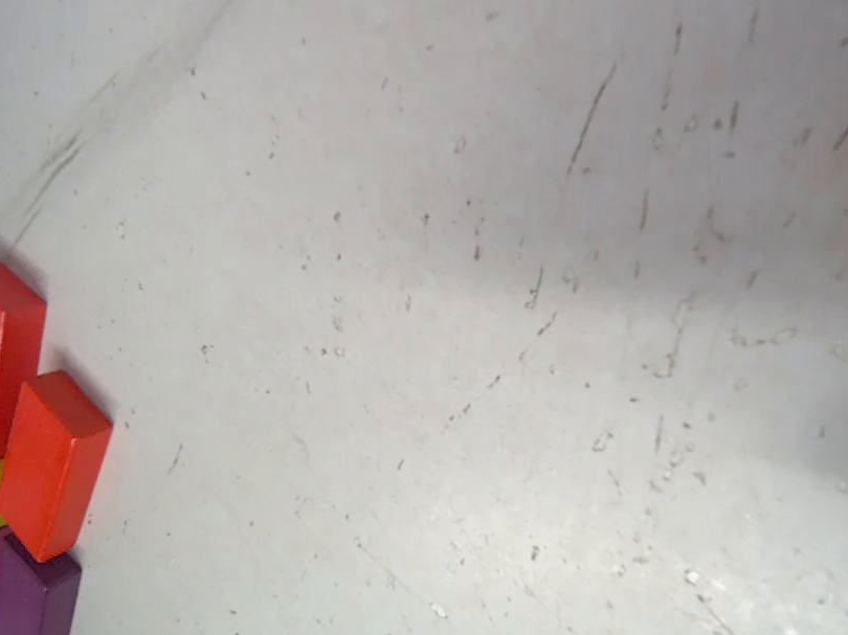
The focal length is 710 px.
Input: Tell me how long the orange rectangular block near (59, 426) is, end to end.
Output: 62 mm
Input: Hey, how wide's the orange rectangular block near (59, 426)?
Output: 32 mm
